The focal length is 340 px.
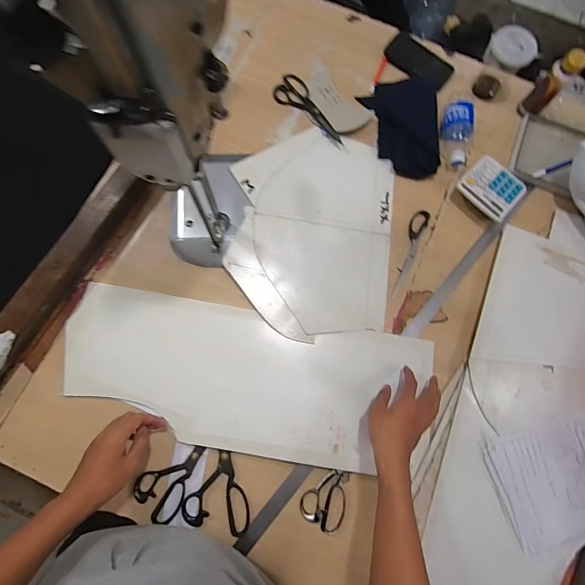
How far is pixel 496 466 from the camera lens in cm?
59.4

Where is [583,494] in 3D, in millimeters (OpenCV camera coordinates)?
(526, 364, 605)

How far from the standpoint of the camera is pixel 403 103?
0.793 metres

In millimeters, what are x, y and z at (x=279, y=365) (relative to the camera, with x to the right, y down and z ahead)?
(-25, 137, 631)

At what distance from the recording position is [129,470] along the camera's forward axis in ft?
1.613

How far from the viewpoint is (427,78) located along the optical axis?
811mm

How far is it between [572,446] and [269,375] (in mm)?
576

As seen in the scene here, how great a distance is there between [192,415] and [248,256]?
31.7cm

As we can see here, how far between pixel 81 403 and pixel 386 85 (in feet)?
3.154

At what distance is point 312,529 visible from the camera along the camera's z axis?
58.2 cm

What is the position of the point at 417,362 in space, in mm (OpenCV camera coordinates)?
(242, 136, 648)

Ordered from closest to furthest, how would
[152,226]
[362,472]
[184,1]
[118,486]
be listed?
[184,1] → [118,486] → [362,472] → [152,226]

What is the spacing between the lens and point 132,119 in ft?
1.069

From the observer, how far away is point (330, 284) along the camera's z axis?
0.687 m

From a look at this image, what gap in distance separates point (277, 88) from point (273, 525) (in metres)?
0.921

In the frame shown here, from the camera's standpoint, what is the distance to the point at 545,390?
641mm

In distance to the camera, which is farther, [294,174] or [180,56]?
[294,174]

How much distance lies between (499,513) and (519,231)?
0.554m

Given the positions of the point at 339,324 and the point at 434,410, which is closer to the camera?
the point at 434,410

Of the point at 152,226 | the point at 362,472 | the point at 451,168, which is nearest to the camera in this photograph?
the point at 362,472

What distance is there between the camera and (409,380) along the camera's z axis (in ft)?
1.942

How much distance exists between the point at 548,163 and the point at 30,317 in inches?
45.27

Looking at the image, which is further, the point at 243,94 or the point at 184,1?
the point at 243,94
